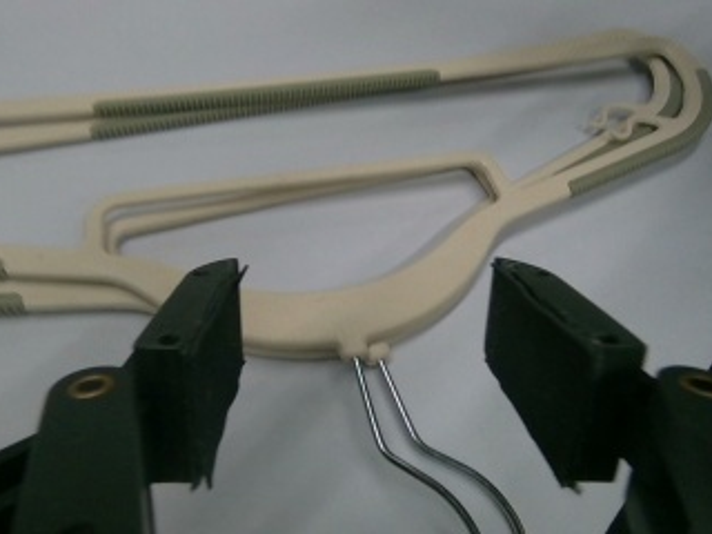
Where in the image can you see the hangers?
(401, 301)

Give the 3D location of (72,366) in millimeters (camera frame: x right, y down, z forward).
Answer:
(-84, 29, 135)

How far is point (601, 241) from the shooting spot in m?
0.194

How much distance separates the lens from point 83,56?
210 millimetres

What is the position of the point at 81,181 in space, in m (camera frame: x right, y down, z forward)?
(-0.103, -0.032, 0.172)

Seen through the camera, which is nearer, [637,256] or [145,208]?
[145,208]

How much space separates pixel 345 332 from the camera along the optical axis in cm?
15.1

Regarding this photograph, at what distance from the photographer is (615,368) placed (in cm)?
7.2

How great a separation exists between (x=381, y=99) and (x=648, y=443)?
0.620 feet

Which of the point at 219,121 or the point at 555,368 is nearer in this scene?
the point at 555,368

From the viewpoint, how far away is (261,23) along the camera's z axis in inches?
9.62

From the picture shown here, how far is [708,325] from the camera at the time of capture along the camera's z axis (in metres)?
0.180

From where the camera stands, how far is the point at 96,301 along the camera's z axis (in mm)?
144

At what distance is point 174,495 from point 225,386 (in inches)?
2.32

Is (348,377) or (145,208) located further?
(145,208)

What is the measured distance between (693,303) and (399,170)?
117mm

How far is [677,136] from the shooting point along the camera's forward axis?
0.227 meters

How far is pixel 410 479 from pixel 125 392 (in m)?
0.095
